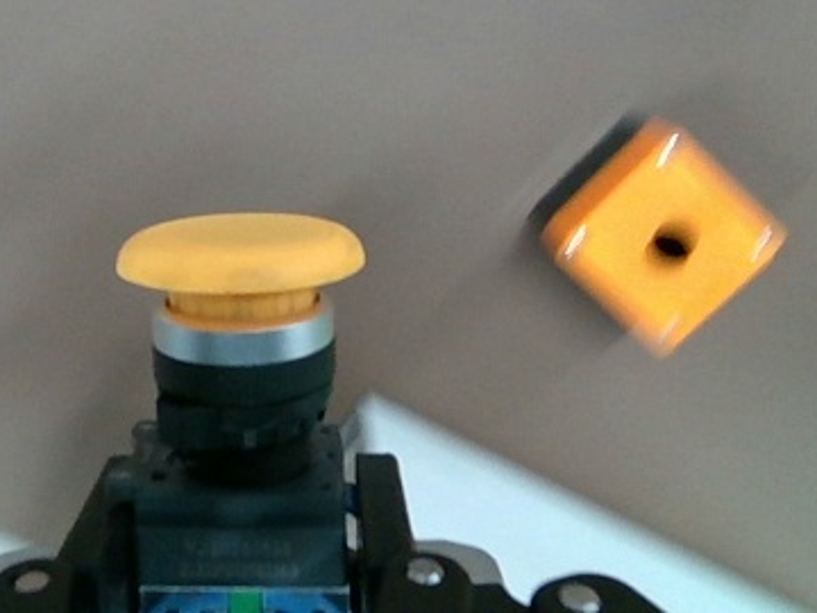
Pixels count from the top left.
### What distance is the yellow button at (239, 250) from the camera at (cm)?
14.2 cm

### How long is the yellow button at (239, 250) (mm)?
40 mm

